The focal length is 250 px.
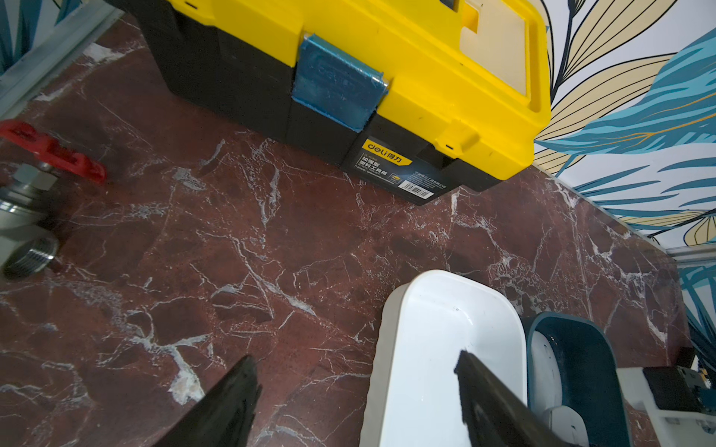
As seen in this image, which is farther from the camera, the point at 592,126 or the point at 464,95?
the point at 592,126

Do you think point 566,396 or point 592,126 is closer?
point 566,396

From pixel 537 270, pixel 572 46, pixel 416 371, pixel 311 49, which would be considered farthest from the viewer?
pixel 537 270

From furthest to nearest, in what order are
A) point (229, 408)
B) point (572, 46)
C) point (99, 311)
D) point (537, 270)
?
1. point (537, 270)
2. point (572, 46)
3. point (99, 311)
4. point (229, 408)

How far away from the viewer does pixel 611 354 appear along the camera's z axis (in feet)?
1.073

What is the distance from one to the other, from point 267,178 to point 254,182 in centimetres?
1.5

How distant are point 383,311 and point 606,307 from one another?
18.11 inches

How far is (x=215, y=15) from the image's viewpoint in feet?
0.534

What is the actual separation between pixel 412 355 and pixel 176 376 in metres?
0.234

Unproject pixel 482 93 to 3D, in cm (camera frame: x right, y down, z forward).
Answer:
(9.0, -8.7, 18.0)

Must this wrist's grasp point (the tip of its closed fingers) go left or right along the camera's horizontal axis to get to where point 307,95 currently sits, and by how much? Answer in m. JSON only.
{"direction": "left", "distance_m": 0.040}

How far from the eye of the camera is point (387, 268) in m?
0.314

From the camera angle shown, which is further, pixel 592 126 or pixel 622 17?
pixel 592 126

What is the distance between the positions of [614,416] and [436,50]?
0.471m

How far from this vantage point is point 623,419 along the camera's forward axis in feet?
1.038

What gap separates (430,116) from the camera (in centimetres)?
19.1

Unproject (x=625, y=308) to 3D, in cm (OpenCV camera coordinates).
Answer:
(51.1, 15.4, 47.6)

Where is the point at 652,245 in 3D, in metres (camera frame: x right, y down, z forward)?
(0.685, 0.050, 0.581)

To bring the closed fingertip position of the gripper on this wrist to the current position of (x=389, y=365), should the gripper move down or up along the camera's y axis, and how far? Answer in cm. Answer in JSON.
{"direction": "down", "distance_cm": 7.4}

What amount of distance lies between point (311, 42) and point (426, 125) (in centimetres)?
10.0

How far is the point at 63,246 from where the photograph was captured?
0.210 m

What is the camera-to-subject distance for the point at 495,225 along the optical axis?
40.5cm

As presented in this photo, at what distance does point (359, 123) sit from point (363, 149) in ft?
0.176

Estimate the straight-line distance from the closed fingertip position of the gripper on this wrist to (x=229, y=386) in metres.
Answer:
0.044

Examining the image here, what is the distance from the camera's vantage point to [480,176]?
23.6 cm

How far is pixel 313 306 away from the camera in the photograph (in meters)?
0.271

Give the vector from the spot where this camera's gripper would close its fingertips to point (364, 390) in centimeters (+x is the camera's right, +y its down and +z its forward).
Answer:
(0.8, 11.7, 17.2)
